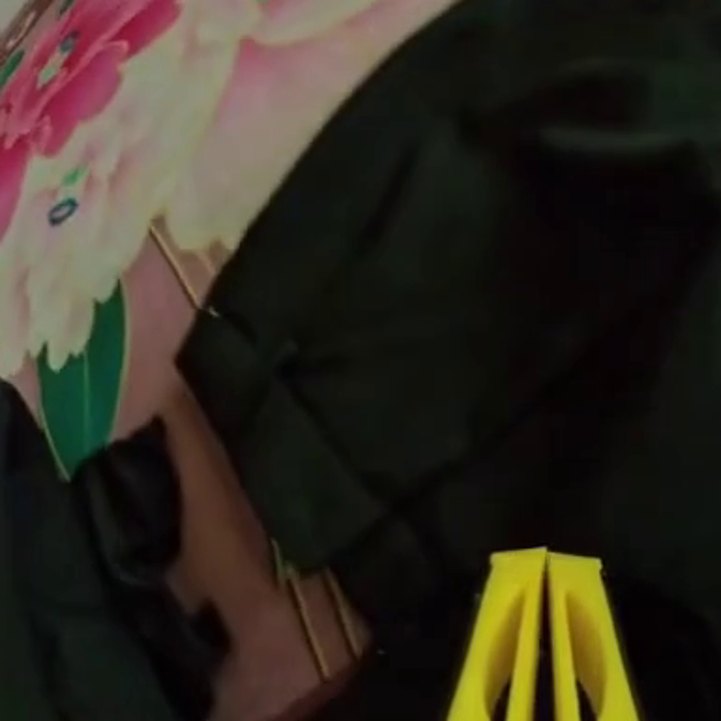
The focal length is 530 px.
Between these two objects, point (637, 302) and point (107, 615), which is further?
point (107, 615)

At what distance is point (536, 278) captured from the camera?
247 millimetres

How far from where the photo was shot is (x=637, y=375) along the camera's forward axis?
21.1 centimetres

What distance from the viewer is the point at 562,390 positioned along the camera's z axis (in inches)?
8.99

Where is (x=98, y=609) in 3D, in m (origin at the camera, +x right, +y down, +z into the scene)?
(-0.184, 0.141, 0.313)

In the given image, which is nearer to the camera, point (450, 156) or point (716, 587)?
point (716, 587)

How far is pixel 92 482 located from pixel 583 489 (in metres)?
0.36

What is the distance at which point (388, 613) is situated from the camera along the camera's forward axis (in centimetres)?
24.1

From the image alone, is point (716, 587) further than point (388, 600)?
No

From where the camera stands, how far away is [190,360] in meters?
0.33

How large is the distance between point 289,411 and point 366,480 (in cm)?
5.8

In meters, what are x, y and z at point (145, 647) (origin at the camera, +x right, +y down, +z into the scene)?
(-0.151, 0.164, 0.302)

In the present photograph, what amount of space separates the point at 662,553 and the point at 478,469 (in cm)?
9.4

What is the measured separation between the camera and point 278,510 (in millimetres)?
273

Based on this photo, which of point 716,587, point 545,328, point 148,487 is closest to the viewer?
point 716,587

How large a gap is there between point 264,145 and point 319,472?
0.855 feet

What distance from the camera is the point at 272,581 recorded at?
29.6 cm

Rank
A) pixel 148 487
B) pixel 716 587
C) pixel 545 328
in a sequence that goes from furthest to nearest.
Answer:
pixel 148 487
pixel 545 328
pixel 716 587

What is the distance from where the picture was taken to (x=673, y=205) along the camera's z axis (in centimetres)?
22.0

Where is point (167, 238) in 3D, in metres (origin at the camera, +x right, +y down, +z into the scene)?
(-0.156, -0.103, 0.434)

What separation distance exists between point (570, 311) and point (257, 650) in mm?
261

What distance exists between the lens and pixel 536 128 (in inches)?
10.43

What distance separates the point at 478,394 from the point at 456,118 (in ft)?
0.53
